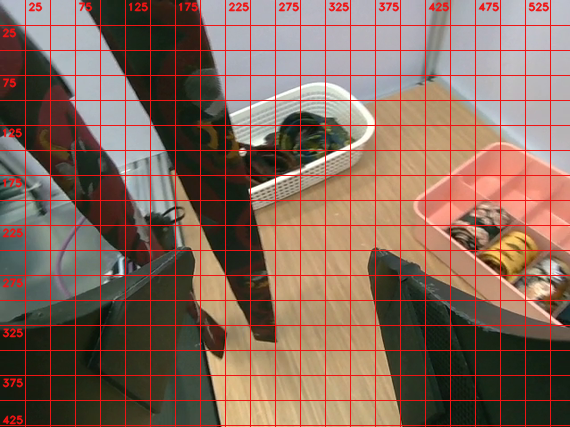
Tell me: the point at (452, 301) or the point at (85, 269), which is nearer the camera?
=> the point at (452, 301)
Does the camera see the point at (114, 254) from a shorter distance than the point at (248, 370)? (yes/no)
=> no
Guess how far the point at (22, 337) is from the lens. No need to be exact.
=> 5 cm
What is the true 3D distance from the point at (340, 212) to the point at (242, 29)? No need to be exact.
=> 42 cm
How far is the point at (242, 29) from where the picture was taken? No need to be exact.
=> 70 cm
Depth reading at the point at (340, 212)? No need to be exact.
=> 68 cm
